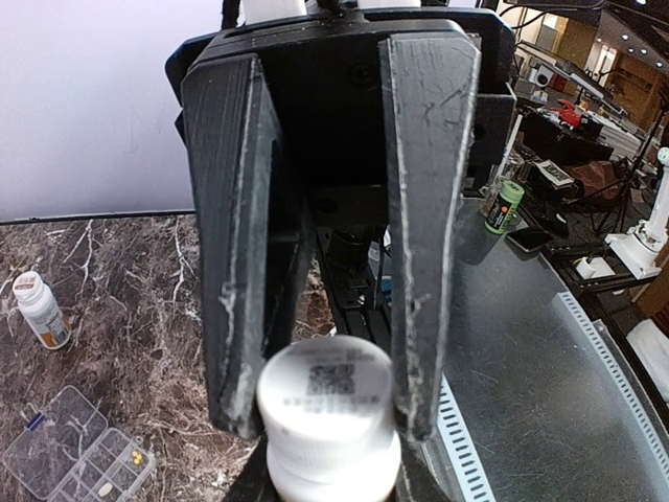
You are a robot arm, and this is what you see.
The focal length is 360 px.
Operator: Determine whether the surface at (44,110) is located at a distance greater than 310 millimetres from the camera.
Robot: yes
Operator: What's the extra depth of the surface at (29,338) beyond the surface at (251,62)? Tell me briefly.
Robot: Roughly 299 millimetres farther from the camera.
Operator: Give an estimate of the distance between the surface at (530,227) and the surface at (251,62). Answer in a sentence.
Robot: My estimate is 831 millimetres.
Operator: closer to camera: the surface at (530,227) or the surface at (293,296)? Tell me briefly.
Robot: Going with the surface at (293,296).
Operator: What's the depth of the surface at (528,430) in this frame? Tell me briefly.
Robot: Around 388 millimetres.
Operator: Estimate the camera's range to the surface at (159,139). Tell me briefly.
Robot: Maybe 579 millimetres.
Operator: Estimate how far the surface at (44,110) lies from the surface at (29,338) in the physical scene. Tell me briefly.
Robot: Close to 404 millimetres.
